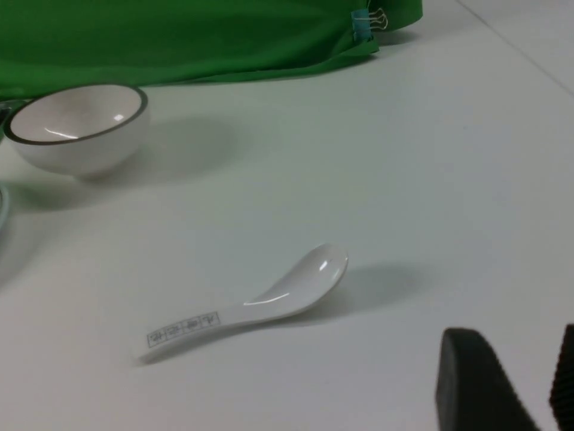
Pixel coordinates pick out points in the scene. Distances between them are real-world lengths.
distance from the spot at pixel [282, 364] to the spot at pixel [379, 345]: 5 cm.
depth reading for the spot at pixel [323, 267]: 32 cm.
farthest of the spot at pixel [545, 94] and the spot at pixel [316, 357]: The spot at pixel [545, 94].
the spot at pixel [316, 357] ↔ the spot at pixel [240, 79] distance: 41 cm.
Euclidean the spot at pixel [545, 94]–the spot at pixel [323, 267]: 35 cm.
closer: the spot at pixel [379, 345] or the spot at pixel [240, 79]: The spot at pixel [379, 345].
the spot at pixel [416, 60] camera distance: 63 cm.
